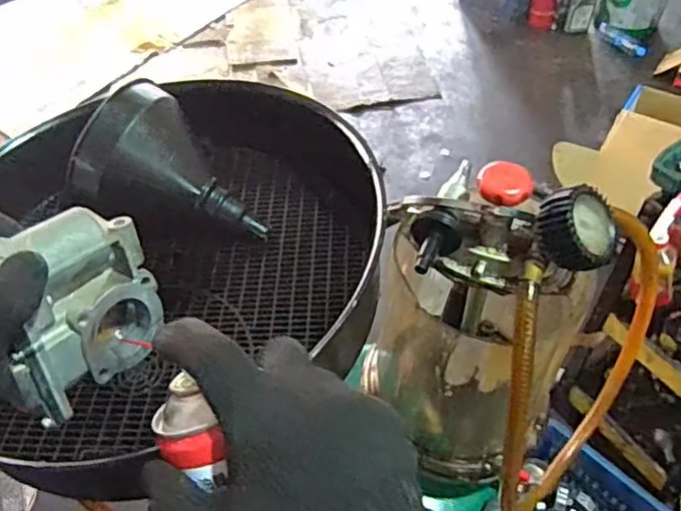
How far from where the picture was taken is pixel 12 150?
659 millimetres

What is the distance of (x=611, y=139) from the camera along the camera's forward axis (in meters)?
2.424

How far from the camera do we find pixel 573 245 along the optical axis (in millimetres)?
565

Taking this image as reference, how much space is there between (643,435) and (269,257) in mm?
1405

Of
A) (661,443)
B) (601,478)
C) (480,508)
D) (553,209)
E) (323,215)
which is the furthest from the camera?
(661,443)

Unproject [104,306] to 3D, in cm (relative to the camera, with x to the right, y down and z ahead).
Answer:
(-14.9, 3.2, 39.8)

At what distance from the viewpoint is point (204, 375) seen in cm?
29.6

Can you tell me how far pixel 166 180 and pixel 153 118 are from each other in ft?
0.189

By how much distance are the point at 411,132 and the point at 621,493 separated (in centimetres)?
168.5

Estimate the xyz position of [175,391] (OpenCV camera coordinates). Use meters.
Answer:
(-0.083, 0.068, 0.319)

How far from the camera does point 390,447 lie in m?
0.306

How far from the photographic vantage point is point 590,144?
98.28 inches

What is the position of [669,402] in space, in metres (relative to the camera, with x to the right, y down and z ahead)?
(0.810, 0.362, 1.657)

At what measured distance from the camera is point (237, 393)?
0.294 metres

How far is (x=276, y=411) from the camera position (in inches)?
11.47

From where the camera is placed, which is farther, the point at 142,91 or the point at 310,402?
the point at 142,91

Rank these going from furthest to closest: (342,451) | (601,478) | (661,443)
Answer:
(661,443), (601,478), (342,451)

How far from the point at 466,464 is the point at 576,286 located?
0.308 metres

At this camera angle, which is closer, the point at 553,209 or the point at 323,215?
the point at 553,209

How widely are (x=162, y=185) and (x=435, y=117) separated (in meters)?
2.364

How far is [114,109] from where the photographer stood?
56.4cm

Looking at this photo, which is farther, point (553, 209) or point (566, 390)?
point (566, 390)

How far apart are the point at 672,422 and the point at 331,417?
160.0 centimetres
